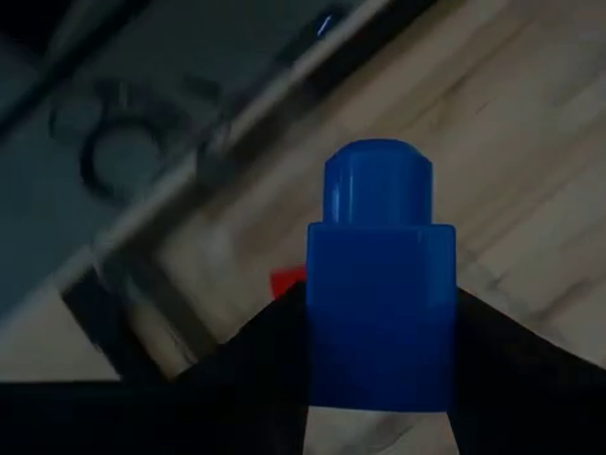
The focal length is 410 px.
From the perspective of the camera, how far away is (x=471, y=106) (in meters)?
0.318

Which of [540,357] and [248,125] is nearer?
[540,357]

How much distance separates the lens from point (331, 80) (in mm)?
342

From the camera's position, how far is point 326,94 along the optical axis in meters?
0.347

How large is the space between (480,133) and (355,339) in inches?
11.14

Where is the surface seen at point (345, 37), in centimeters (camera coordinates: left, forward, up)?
(-3.5, 33.5, 15.7)

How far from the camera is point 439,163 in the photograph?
321mm

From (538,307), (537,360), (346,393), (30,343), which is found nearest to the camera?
(537,360)

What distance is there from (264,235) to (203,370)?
11.36 inches

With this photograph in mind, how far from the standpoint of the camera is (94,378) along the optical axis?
0.363 m

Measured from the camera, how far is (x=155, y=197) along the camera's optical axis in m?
0.368

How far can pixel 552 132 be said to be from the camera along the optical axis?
0.302 meters

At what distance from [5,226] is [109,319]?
328 mm

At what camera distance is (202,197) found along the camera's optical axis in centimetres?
36.5

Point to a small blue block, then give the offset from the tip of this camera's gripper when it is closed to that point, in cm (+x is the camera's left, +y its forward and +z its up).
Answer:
(381,297), offset (0.3, -2.4, 0.6)

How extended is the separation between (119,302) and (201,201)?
0.356ft

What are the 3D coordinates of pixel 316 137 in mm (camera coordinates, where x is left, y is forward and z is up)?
(-12, 347, 76)

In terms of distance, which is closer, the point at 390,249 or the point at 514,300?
the point at 390,249
